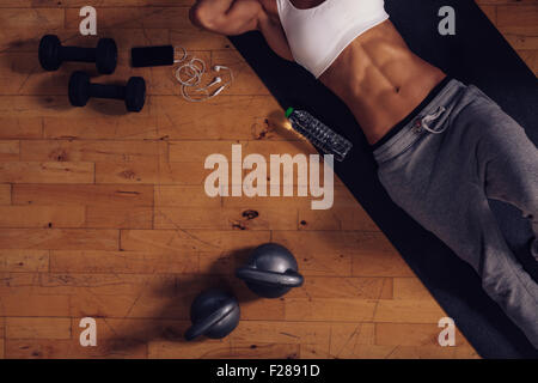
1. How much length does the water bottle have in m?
approximately 0.22 metres
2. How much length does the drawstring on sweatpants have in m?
approximately 0.09 metres
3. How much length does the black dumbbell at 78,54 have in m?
approximately 0.22 metres
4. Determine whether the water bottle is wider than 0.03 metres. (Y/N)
Y
